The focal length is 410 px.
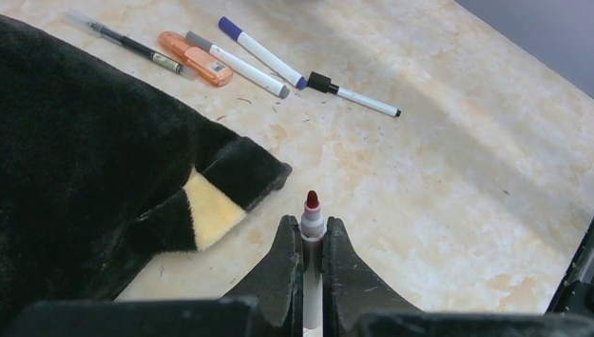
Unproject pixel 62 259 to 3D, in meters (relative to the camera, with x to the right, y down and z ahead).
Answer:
(-0.106, 0.041, 0.189)

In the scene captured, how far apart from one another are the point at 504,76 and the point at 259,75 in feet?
1.118

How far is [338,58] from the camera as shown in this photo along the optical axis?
47.8cm

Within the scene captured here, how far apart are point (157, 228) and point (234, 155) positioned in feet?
0.266

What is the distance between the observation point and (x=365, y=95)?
43.9 cm

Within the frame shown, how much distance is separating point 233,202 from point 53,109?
141 millimetres

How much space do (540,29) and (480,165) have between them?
1.179 feet

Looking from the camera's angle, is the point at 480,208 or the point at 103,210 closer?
the point at 103,210

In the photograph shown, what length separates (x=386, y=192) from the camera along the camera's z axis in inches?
14.78

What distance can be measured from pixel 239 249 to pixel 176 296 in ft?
0.181

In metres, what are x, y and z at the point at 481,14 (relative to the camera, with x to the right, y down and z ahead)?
(0.315, -0.262, 0.687)

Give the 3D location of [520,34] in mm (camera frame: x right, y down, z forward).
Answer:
(369, -221, 660)

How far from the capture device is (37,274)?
17.2 cm

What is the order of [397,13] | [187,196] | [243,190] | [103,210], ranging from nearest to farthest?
1. [103,210]
2. [187,196]
3. [243,190]
4. [397,13]

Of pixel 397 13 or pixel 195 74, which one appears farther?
pixel 397 13

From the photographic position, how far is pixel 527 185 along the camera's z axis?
425 mm

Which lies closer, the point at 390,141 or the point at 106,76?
the point at 106,76

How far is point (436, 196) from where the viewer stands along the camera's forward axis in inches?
15.19

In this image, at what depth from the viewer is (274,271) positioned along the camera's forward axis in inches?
3.70

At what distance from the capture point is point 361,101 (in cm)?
43.6

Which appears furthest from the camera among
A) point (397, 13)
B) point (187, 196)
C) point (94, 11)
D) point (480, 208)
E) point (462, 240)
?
point (397, 13)

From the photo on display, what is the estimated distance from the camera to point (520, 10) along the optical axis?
644 mm

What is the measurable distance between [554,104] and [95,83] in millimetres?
551
